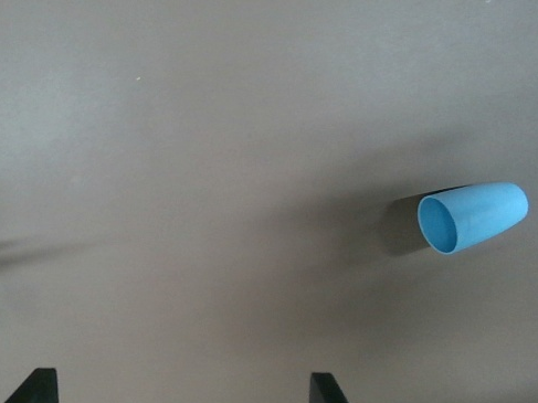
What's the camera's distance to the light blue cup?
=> Approximately 50.3 cm.
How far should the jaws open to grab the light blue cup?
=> Approximately 6.9 cm.
